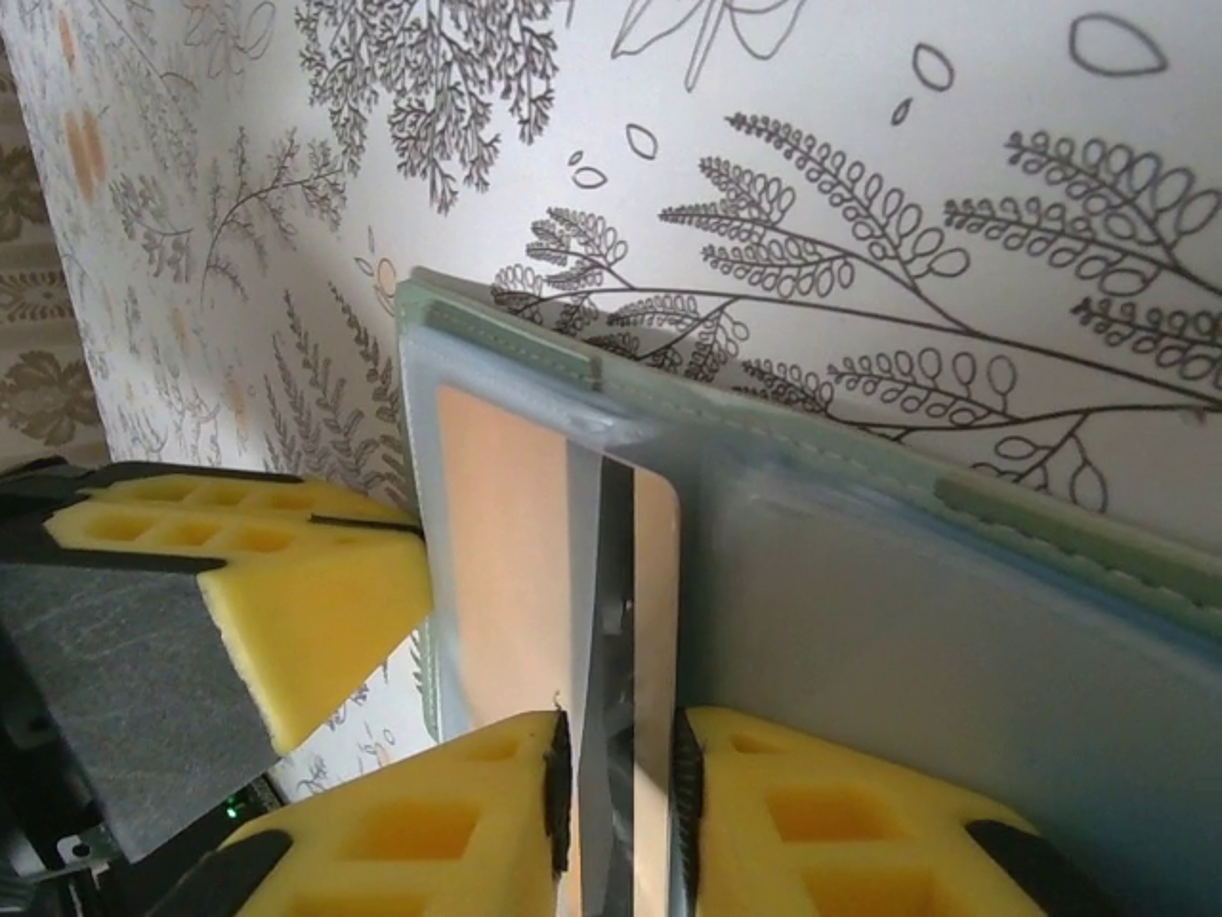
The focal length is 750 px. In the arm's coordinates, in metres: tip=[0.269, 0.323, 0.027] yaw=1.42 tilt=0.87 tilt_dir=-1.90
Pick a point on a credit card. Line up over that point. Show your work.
Credit card: at (516, 554)
Spot straight below the gripper: (655, 724)
Gap right in the image ≈ -0.034 m
Gap up in the image ≈ 0.012 m
Image right, in the arm's axes = (cos(yaw), sin(yaw)) = (cos(1.42), sin(1.42)) = (0.150, 0.989)
Image up, in the arm's axes = (-sin(yaw), cos(yaw)) = (-0.989, 0.150)
Move = gap right × image right + gap up × image up = -0.034 × (0.150, 0.989) + 0.012 × (-0.989, 0.150) = (-0.017, -0.032) m
Target = tip + move = (0.269, 0.323) + (-0.017, -0.032) = (0.252, 0.291) m
Distance to move = √((-0.017)² + (-0.032)²) = 0.036 m
Lined up to begin with (within 0.02 m)? 0.036 ≥ 0.02, so no
